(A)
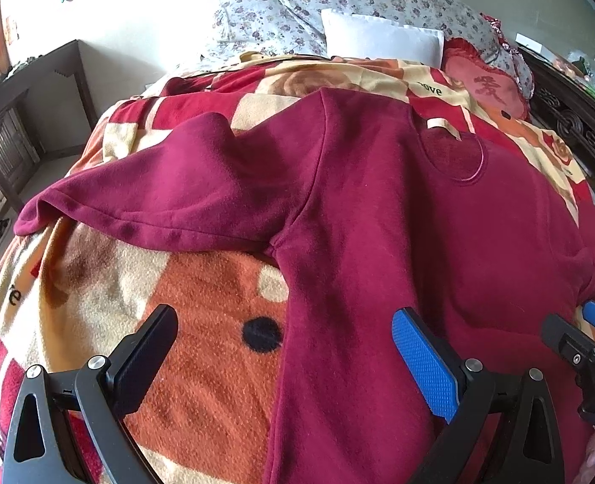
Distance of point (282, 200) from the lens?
Estimated at 20.2 centimeters.
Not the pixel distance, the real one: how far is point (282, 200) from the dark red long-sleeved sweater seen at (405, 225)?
About 9.6 centimeters apart.
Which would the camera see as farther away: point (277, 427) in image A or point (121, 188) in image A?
Point (121, 188) in image A is farther.
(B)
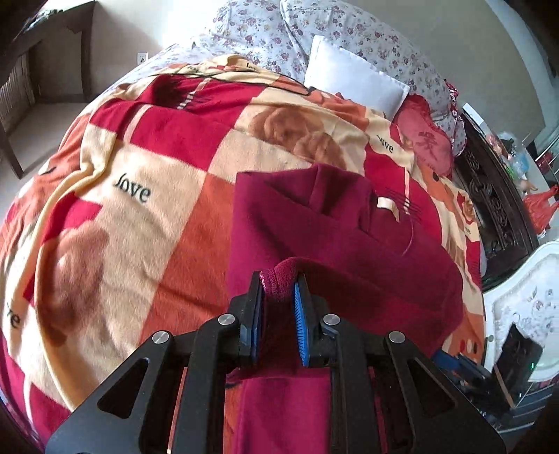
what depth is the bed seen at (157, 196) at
The camera is 20.6 centimeters from the bed seen at (157, 196).
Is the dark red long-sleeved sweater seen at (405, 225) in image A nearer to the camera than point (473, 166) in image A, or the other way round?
The dark red long-sleeved sweater seen at (405, 225) in image A.
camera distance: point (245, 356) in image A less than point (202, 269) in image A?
yes
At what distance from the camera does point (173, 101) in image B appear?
Around 29.7 centimeters.
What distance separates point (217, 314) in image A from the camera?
Roughly 16.8 centimeters from the viewpoint.
